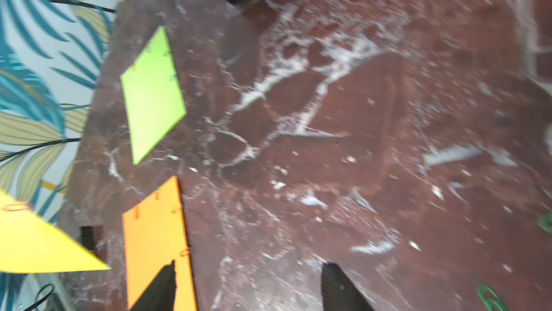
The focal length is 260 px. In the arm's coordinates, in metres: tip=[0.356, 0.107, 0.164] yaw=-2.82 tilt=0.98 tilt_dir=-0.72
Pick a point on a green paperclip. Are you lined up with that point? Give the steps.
Green paperclip: at (492, 302)
Spot straight below the gripper: (363, 250)
Gap right in the picture ≈ 0.074 m
Gap up in the picture ≈ -0.024 m
Picture right, in the arm's axes = (cos(yaw), sin(yaw)) = (cos(-2.82), sin(-2.82)) = (-0.949, -0.316)
Picture up, in the arm's axes = (-sin(yaw), cos(yaw)) = (0.316, -0.949)
Move = gap right × picture right + gap up × picture up = 0.074 × (-0.949, -0.316) + (-0.024) × (0.316, -0.949) = (-0.078, -0.001) m
Target = tip + move = (0.356, 0.107) + (-0.078, -0.001) = (0.278, 0.106) m
Length of the move = √((-0.078)² + (-0.001)²) = 0.078 m
Lined up (within 0.02 m)? 0.078 ≥ 0.02, so no
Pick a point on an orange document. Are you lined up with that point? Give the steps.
Orange document: at (154, 221)
Spot straight below the gripper: (363, 250)
Gap right in the picture ≈ -0.299 m
Gap up in the picture ≈ 0.021 m
Picture right, in the arm's axes = (cos(yaw), sin(yaw)) = (cos(-2.82), sin(-2.82)) = (-0.949, -0.316)
Picture up, in the arm's axes = (-sin(yaw), cos(yaw)) = (0.316, -0.949)
Move = gap right × picture right + gap up × picture up = -0.299 × (-0.949, -0.316) + 0.021 × (0.316, -0.949) = (0.290, 0.075) m
Target = tip + move = (0.356, 0.107) + (0.290, 0.075) = (0.646, 0.182) m
Length of the move = √(0.290² + 0.075²) = 0.300 m
Lined up (within 0.02 m)? 0.300 ≥ 0.02, so no
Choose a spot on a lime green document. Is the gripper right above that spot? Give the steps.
Lime green document: at (154, 101)
Spot straight below the gripper: (363, 250)
Gap right in the picture ≈ -0.332 m
Gap up in the picture ≈ 0.214 m
Picture right, in the arm's axes = (cos(yaw), sin(yaw)) = (cos(-2.82), sin(-2.82)) = (-0.949, -0.316)
Picture up, in the arm's axes = (-sin(yaw), cos(yaw)) = (0.316, -0.949)
Move = gap right × picture right + gap up × picture up = -0.332 × (-0.949, -0.316) + 0.214 × (0.316, -0.949) = (0.383, -0.098) m
Target = tip + move = (0.356, 0.107) + (0.383, -0.098) = (0.739, 0.009) m
Length of the move = √(0.383² + (-0.098)²) = 0.395 m
Lined up (within 0.02 m)? 0.395 ≥ 0.02, so no
